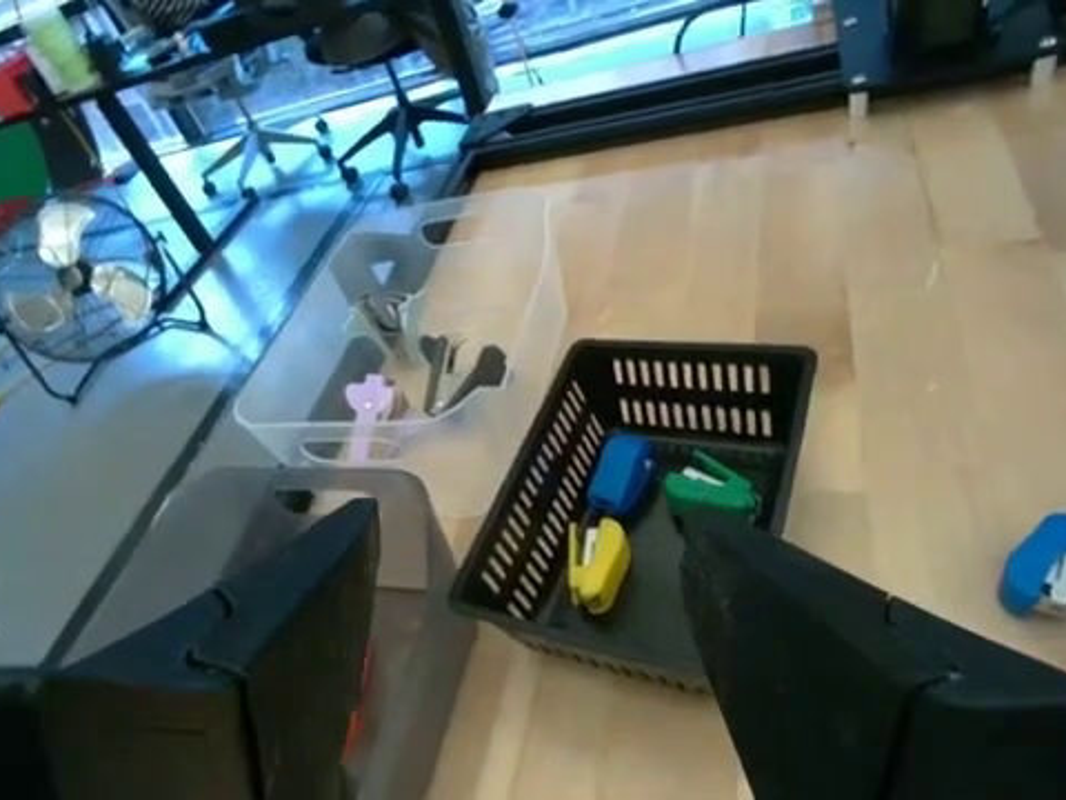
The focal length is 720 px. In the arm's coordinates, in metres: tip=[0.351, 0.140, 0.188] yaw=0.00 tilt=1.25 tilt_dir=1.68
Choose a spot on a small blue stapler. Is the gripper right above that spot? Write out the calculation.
Small blue stapler: pixel (1053, 563)
Where the gripper would land: below the picture
Gap right in the picture ≈ 0.151 m
Gap up in the picture ≈ 0.087 m
Picture right, in the arm's axes = (cos(yaw), sin(yaw)) = (cos(0.00), sin(0.00)) = (1.000, 0.000)
Picture up, in the arm's axes = (-sin(yaw), cos(yaw)) = (0.000, 1.000)
Move = gap right * picture right + gap up * picture up = 0.151 * (1.000, 0.000) + 0.087 * (0.000, 1.000) = (0.151, 0.087) m
Goal = tip + move = (0.351, 0.140) + (0.151, 0.087) = (0.502, 0.227) m
Distance to move = sqrt(0.151^2 + 0.087^2) = 0.174 m
Lined up (within 0.02 m)? 0.174 >= 0.02, so no
